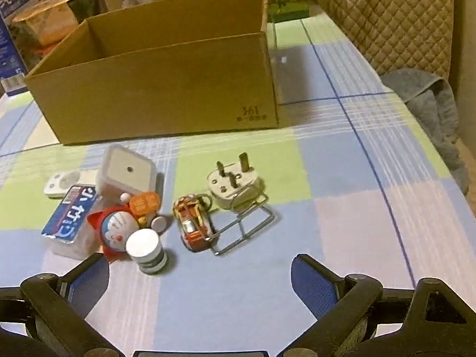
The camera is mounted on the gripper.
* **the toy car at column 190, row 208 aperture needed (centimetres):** 3.0
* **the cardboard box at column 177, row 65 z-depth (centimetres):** 36.9
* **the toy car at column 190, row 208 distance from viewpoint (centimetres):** 32.8
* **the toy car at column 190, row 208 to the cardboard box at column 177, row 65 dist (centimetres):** 16.3
